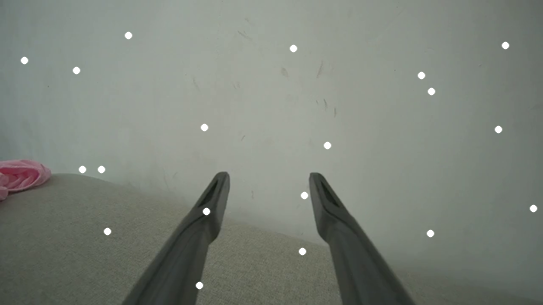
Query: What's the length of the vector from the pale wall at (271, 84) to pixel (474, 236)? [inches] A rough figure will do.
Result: 16 inches
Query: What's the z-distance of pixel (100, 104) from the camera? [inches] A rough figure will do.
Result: 21 inches
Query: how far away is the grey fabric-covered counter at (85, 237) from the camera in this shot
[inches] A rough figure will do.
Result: 11 inches
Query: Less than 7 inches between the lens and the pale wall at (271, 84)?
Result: no
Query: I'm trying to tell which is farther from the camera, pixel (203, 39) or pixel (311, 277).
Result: pixel (203, 39)
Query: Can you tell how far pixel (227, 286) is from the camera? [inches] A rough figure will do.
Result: 9 inches
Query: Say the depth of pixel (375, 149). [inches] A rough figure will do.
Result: 13 inches
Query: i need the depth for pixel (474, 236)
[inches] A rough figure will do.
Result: 12 inches
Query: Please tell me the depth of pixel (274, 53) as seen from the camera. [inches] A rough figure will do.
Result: 13 inches
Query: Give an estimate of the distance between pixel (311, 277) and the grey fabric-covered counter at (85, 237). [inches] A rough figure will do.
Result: 12 inches
